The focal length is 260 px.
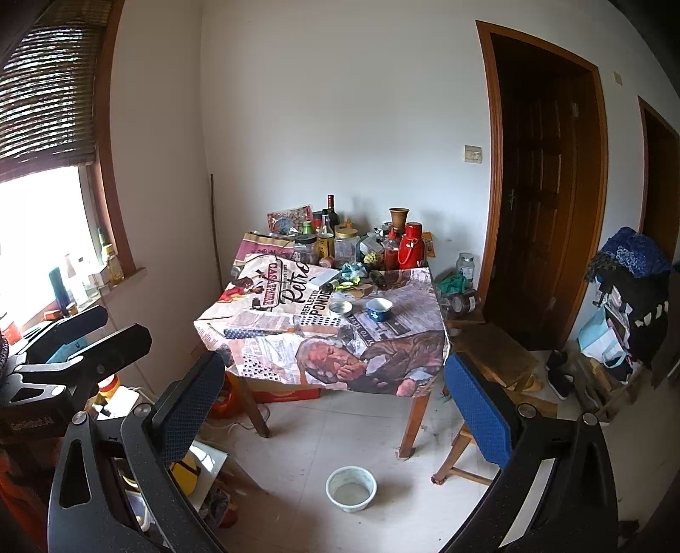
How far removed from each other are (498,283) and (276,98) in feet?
7.378

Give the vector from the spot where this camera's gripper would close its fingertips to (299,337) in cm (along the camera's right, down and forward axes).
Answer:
(-8.6, 11.3, 55.5)

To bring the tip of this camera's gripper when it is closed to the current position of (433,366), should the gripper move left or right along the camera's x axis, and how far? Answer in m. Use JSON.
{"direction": "right", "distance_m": 0.267}

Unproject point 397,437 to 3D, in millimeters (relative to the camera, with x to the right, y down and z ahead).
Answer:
(314, 745, 1061)

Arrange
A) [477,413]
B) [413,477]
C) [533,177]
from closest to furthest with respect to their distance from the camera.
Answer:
[477,413]
[413,477]
[533,177]

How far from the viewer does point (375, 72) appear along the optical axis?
92.7 centimetres

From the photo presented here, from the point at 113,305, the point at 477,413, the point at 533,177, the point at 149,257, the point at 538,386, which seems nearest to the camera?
the point at 477,413

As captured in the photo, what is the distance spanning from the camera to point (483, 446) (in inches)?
2.60

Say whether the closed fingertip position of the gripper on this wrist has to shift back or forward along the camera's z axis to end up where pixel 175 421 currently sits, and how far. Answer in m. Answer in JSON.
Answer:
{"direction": "back", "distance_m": 0.064}

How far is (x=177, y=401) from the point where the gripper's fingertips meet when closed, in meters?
0.080

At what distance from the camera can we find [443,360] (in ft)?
2.016

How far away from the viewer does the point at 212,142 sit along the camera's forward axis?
1.223 meters

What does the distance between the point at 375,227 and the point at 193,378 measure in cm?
126.6

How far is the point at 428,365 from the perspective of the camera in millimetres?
632

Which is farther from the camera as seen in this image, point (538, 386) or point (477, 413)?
point (538, 386)

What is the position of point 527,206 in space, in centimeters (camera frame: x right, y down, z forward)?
(155.0, -59.3, 158.2)

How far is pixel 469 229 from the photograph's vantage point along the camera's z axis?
3.840ft

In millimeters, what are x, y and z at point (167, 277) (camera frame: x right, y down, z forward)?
(-792, -21, 1086)

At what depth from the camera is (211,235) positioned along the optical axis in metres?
1.421

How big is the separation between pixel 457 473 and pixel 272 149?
1.688m

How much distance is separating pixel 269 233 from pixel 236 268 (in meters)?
0.386

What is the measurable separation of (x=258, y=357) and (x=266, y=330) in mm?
109

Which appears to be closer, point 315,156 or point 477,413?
point 477,413

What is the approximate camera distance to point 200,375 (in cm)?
8.5

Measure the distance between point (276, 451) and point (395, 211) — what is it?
3.929 ft

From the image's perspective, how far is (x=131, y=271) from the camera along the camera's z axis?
0.862 meters

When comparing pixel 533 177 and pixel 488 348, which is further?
pixel 533 177
